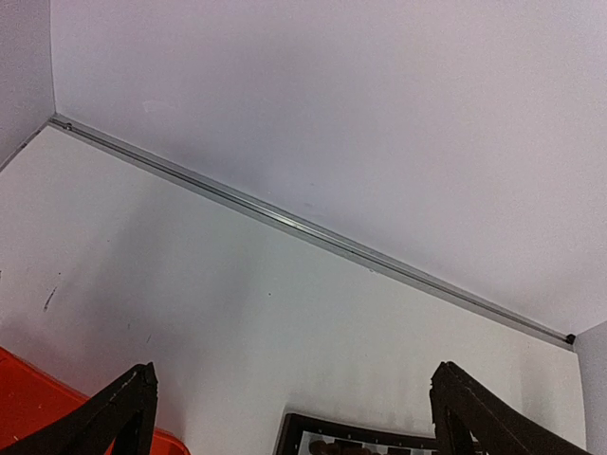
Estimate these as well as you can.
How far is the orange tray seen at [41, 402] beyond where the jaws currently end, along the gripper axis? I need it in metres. Roughly 0.037 metres.
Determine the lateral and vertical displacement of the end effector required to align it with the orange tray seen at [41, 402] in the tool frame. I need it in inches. Left 8.3 inches, then down 4.9 inches.
